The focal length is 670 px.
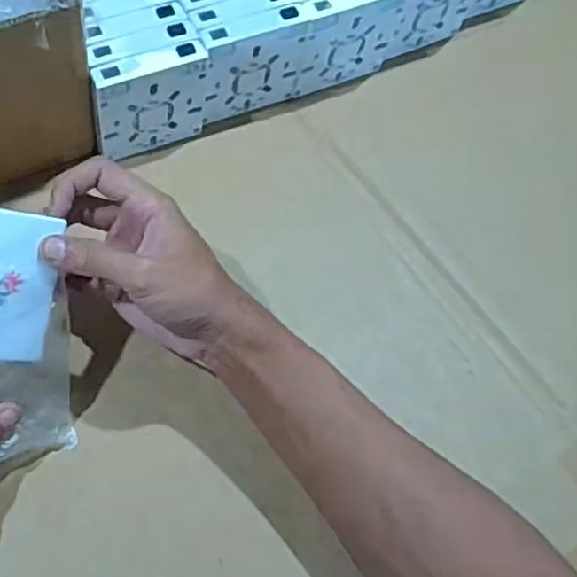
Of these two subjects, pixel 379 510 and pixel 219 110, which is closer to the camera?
pixel 379 510

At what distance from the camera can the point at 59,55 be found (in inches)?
16.16

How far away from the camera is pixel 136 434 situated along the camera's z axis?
1.407ft

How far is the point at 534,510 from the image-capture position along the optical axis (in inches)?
18.03

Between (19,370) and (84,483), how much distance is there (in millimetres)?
90

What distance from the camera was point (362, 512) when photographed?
375mm

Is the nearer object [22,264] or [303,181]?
[22,264]

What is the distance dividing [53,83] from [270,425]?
268 millimetres

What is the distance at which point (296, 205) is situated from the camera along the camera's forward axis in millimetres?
533

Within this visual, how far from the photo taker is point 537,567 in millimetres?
372

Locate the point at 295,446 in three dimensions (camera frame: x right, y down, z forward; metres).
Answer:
(0.000, 0.087, 0.383)

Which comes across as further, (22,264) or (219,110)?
(219,110)

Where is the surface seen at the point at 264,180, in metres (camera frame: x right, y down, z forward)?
(-0.023, -0.086, 0.533)

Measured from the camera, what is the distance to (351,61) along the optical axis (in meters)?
0.577

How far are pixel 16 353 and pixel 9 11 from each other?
21.6 cm

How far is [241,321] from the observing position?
38.6 cm

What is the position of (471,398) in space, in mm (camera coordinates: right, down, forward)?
(116, 73, 489)

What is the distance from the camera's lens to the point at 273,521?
1.389 feet

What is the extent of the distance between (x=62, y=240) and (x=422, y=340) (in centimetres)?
26.9

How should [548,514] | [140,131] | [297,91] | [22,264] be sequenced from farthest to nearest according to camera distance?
[297,91] > [140,131] > [548,514] > [22,264]

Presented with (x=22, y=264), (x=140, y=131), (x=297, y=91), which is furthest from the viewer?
(x=297, y=91)

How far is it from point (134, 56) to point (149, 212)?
0.144m
